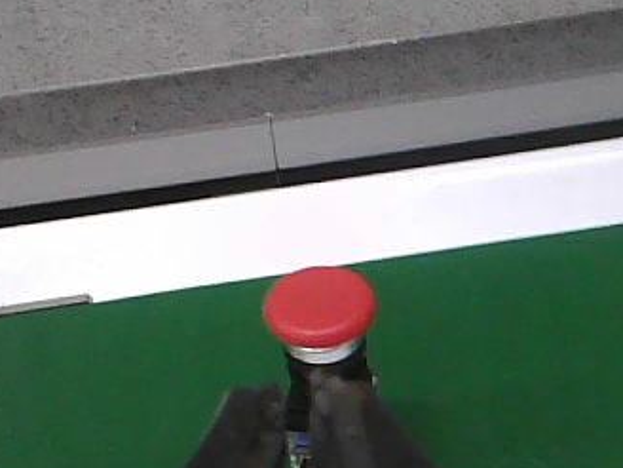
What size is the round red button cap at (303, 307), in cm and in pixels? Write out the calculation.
Actual size ≈ 3.9 cm
Edges: (264, 307), (375, 307)
Size in pixels = 375 - 264 = 111 px
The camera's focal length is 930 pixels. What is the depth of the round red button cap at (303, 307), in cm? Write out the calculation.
Depth = focal length * actual size / size in pixels = 930 * 3.9 / 111 = 32.7 cm
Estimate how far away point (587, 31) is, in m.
0.563
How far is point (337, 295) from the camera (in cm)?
33.0
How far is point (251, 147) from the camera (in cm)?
60.0
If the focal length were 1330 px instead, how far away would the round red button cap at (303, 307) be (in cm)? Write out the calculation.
Depth = focal length * actual size / size in pixels = 1330 * 3.9 / 111 = 46.7 cm
